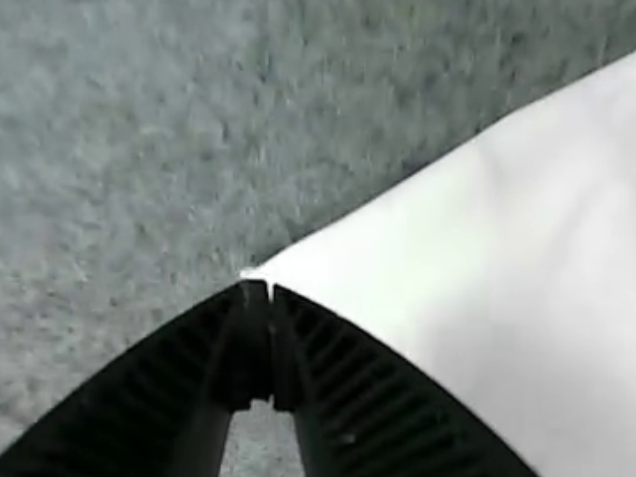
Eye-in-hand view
**Question:** the depth at the surface at (530, 126)?
**Answer:** 209 mm

**Question:** the depth at the surface at (416, 189)?
**Answer:** 209 mm

**Question:** the depth at the surface at (50, 159)?
**Answer:** 210 mm

**Question:** the depth at the surface at (241, 98)?
**Answer:** 211 mm

**Question:** the depth at the surface at (435, 302)?
**Answer:** 209 mm

